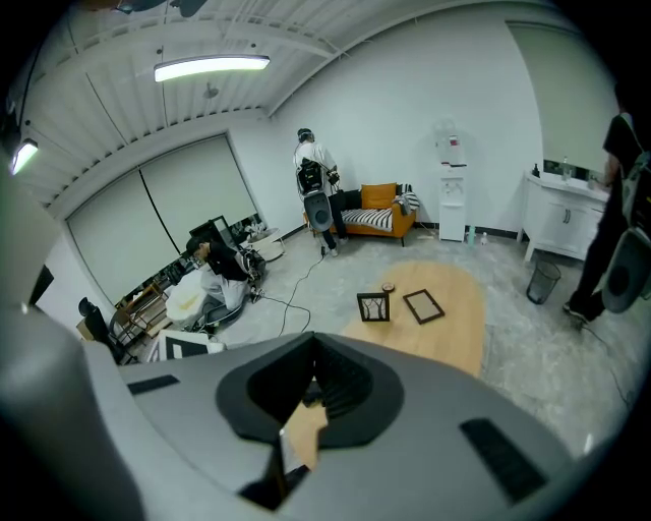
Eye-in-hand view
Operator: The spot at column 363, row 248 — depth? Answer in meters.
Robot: Roughly 1.928 meters.
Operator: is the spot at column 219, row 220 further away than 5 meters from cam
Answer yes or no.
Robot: No
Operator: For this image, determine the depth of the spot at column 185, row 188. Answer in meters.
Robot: That's 1.957 meters.
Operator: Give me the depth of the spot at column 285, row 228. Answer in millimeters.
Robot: Roughly 3237 millimeters from the viewpoint.
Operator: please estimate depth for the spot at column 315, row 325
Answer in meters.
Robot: Close to 1.160 meters.
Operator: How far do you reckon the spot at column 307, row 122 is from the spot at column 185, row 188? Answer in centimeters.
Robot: Close to 233.9 centimeters.
